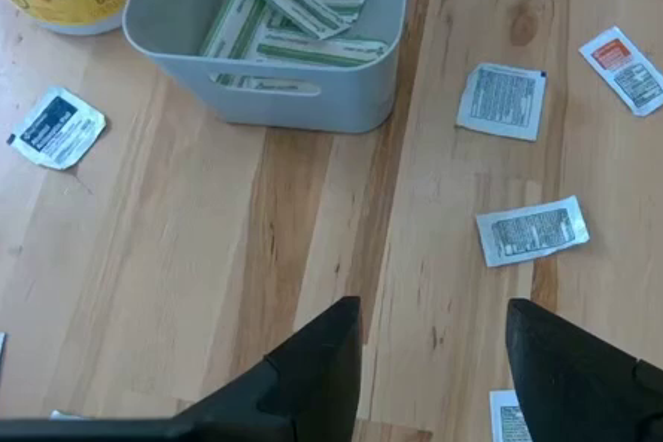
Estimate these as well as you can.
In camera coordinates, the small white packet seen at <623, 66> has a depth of 0.310 meters.
